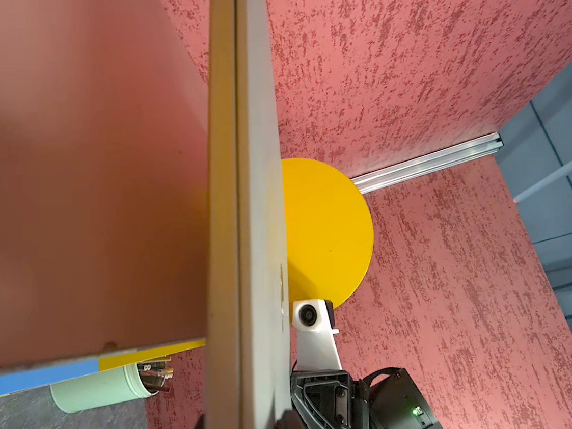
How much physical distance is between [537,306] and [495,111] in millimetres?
394

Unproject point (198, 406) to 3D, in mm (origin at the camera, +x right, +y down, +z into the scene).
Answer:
(-218, 444, 803)

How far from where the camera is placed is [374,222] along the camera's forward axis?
0.87 m

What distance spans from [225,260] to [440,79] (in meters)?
0.57

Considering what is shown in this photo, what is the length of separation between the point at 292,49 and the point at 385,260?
0.58 metres

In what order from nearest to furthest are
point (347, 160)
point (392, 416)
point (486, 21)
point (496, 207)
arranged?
1. point (392, 416)
2. point (486, 21)
3. point (347, 160)
4. point (496, 207)

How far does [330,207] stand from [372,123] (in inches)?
8.99

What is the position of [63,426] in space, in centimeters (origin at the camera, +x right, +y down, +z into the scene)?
(-36.7, 32.7, 51.0)

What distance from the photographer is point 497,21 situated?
0.46 meters

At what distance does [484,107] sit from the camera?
0.69 m

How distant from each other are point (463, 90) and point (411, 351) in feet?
1.67

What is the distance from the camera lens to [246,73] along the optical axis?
0.07 m

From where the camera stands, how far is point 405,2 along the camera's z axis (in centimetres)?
38.0

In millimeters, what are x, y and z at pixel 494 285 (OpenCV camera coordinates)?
(451, 148, 804)

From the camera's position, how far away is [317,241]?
0.44 metres

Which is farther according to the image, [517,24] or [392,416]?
[517,24]

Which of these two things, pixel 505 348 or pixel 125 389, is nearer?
pixel 125 389

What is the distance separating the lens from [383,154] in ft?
2.54

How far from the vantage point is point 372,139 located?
67.4 cm

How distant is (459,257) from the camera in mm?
828

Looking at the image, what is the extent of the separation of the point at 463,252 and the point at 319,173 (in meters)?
0.53

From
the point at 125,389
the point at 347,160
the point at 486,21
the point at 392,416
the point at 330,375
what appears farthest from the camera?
the point at 347,160

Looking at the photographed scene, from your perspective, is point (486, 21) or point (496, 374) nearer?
point (486, 21)
